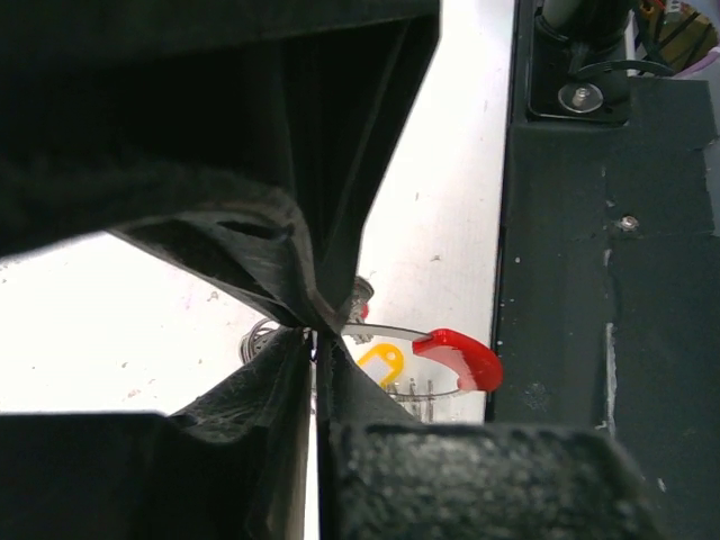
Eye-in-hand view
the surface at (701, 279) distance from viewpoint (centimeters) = 31
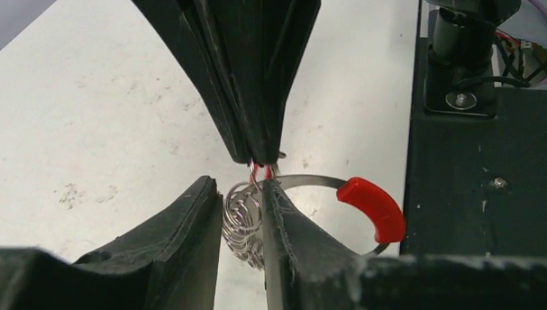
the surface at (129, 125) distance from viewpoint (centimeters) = 49
